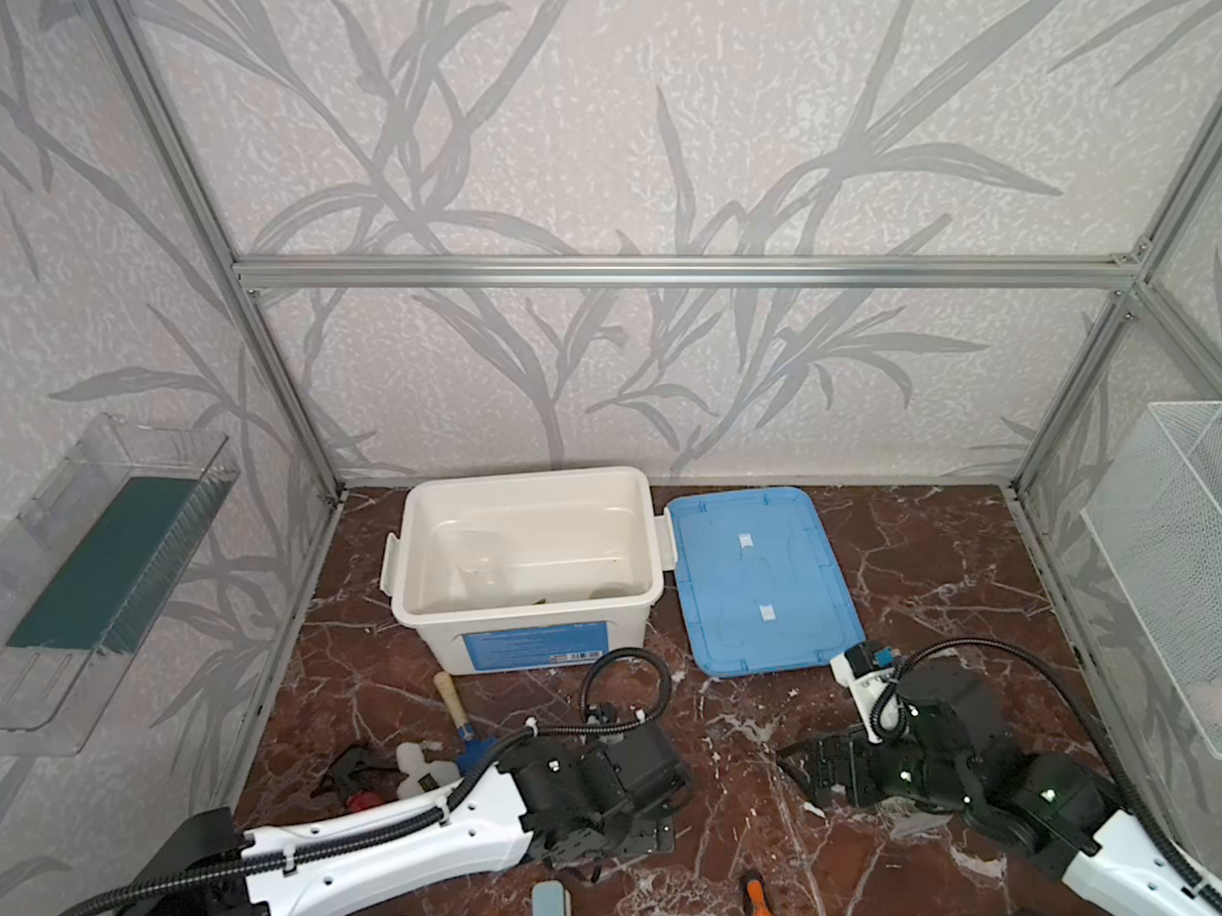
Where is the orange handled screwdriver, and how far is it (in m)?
(758, 897), 0.792 m
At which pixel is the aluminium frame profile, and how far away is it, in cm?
(259, 272), 95.7 cm
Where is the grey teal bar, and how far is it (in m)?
(553, 903), 0.761 m
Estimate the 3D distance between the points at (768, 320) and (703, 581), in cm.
39.4
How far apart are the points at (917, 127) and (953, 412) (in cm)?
46.8
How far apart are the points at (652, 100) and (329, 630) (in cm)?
81.5
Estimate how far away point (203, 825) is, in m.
0.437
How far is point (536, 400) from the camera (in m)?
1.156
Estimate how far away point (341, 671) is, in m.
1.013
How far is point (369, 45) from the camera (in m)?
0.788
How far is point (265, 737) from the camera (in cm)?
94.8
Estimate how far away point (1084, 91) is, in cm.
82.9
